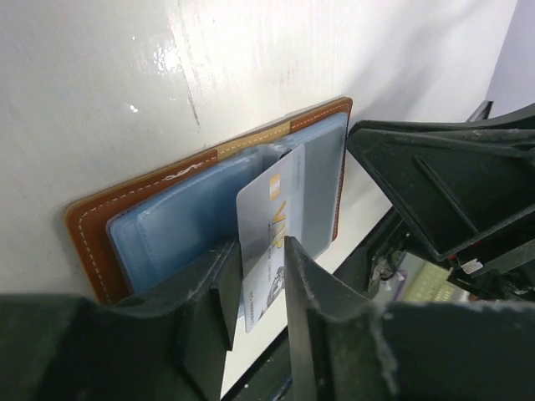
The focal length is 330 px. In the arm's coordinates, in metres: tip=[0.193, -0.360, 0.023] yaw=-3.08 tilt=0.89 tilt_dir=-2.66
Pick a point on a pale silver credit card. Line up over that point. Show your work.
Pale silver credit card: at (270, 202)
Going straight down, the gripper lands at: (258, 233)
Gap right in the picture ≈ 0.007 m
Gap up in the picture ≈ 0.015 m
Picture right, in the arm's axes = (cos(yaw), sin(yaw)) = (cos(-3.08), sin(-3.08)) = (-0.998, -0.062)
Picture up, in the arm's axes = (-sin(yaw), cos(yaw)) = (0.062, -0.998)
Move = gap right * picture right + gap up * picture up = 0.007 * (-0.998, -0.062) + 0.015 * (0.062, -0.998) = (-0.006, -0.015) m
Target = tip + move = (0.193, -0.360) + (-0.006, -0.015) = (0.187, -0.375) m
Length of the move = sqrt((-0.006)^2 + (-0.015)^2) = 0.016 m
Lined up before moving (within 0.02 m)? 0.016 < 0.02, so yes
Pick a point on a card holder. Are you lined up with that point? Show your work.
Card holder: at (173, 227)
Going straight down, the gripper lands at: (258, 233)
Gap right in the picture ≈ -0.039 m
Gap up in the picture ≈ 0.023 m
Picture right, in the arm's axes = (cos(yaw), sin(yaw)) = (cos(-3.08), sin(-3.08)) = (-0.998, -0.062)
Picture up, in the arm's axes = (-sin(yaw), cos(yaw)) = (0.062, -0.998)
Move = gap right * picture right + gap up * picture up = -0.039 * (-0.998, -0.062) + 0.023 * (0.062, -0.998) = (0.040, -0.021) m
Target = tip + move = (0.193, -0.360) + (0.040, -0.021) = (0.233, -0.381) m
Length of the move = sqrt(0.040^2 + (-0.021)^2) = 0.045 m
Lined up (within 0.02 m)? 0.045 >= 0.02, so no
